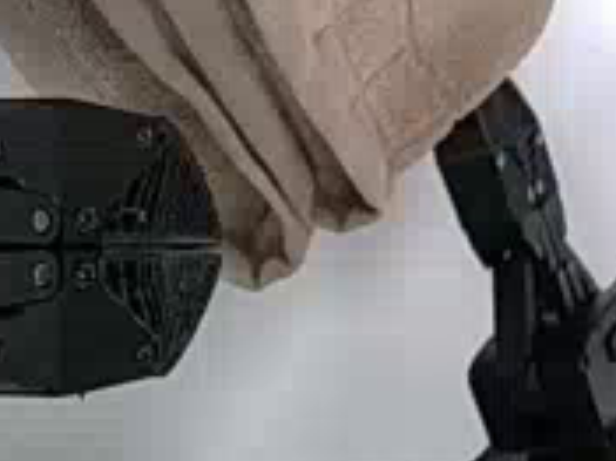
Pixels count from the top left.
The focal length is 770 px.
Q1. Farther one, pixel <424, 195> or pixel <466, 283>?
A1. pixel <466, 283>

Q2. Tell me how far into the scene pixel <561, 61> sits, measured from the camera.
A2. 0.436 m

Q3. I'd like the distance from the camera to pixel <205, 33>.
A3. 0.240 m

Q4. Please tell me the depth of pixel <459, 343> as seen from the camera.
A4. 0.569 m

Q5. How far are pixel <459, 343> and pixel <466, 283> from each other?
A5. 0.068 m

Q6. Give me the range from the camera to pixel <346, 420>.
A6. 0.517 m

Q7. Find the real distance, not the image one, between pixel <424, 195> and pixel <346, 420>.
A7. 0.179 m

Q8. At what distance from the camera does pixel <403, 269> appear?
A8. 0.457 m

